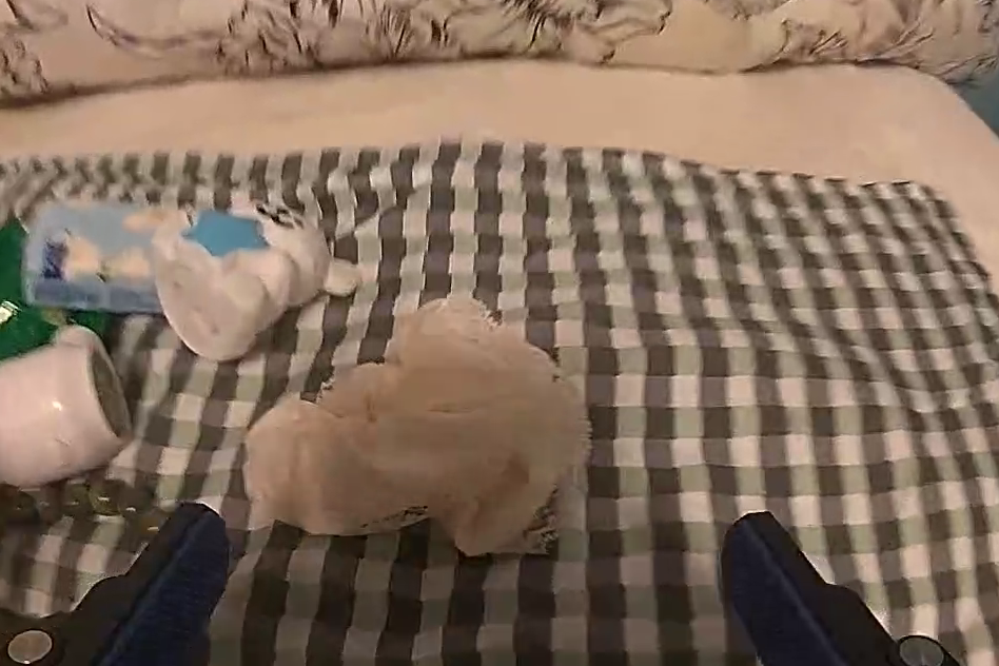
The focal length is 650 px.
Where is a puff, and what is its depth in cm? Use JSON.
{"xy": [416, 435], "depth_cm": 16.2}
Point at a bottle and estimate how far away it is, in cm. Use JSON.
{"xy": [5, 435], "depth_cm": 16.5}
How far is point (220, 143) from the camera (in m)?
0.31
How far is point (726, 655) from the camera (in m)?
0.15
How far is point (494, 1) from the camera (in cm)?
32.7
